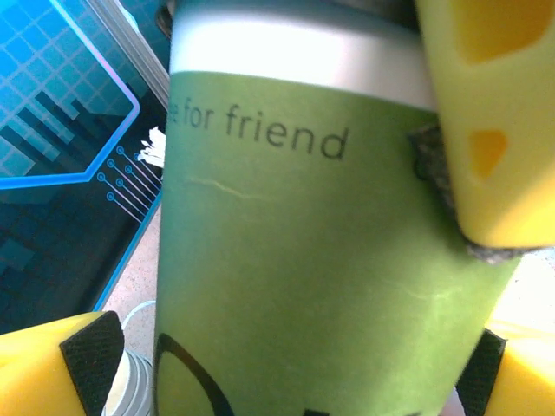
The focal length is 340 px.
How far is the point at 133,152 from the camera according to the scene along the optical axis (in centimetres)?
73.1

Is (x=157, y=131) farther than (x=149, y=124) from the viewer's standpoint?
No

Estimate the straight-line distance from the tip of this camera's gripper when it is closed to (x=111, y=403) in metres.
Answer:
0.298

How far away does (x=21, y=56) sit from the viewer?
537 millimetres

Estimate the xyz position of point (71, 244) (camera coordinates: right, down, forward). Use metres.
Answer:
(-0.375, 0.068, 0.610)

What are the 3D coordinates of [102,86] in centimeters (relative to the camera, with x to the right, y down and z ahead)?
(-34.6, -24.0, 66.3)

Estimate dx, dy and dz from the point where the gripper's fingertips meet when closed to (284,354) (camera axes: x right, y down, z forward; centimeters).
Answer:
(0.0, -1.1, -4.1)

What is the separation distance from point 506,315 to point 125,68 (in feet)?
2.589

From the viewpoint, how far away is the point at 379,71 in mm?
39

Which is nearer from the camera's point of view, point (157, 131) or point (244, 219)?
point (244, 219)

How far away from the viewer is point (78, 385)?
0.245ft

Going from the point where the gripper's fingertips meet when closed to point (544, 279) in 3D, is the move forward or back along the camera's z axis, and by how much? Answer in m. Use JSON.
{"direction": "forward", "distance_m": 0.295}

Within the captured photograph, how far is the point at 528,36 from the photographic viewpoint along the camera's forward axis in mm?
27

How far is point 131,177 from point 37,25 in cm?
30.4

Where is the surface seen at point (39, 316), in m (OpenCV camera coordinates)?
(-0.399, 0.183, 0.560)

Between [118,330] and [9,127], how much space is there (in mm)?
594

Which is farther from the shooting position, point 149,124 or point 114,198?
point 149,124

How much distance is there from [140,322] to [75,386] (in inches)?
21.71

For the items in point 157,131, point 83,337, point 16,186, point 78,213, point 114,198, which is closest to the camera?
point 83,337

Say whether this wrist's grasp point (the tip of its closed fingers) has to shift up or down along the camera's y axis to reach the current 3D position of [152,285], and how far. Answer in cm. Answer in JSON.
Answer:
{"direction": "down", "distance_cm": 10.7}

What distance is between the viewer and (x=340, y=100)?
4.0cm

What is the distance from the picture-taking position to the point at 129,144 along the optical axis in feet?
2.367

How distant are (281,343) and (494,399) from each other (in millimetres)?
54

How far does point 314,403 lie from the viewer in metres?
0.053

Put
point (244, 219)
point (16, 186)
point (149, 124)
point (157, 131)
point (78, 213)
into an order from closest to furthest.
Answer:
point (244, 219) → point (157, 131) → point (16, 186) → point (78, 213) → point (149, 124)

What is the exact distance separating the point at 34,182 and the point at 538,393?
26.51 inches

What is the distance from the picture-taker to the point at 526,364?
0.063 meters
